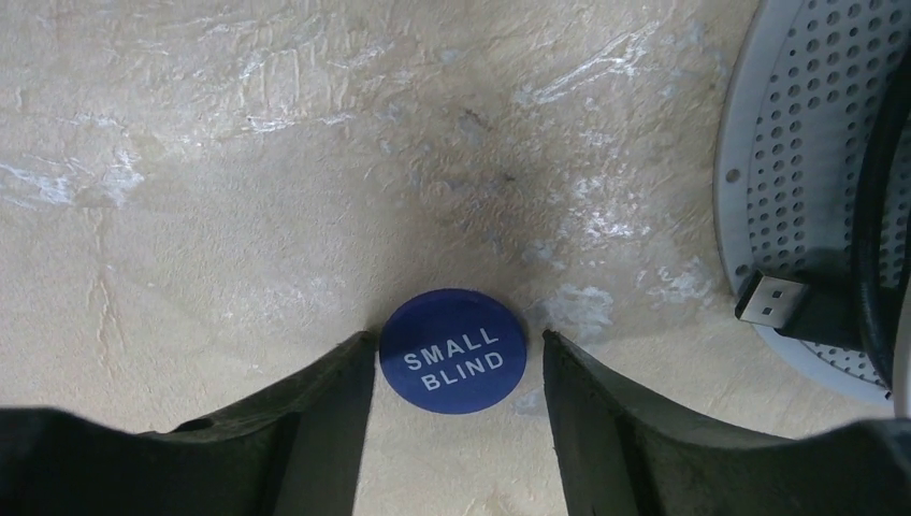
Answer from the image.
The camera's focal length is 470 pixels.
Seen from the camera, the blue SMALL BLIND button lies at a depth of 14 centimeters.
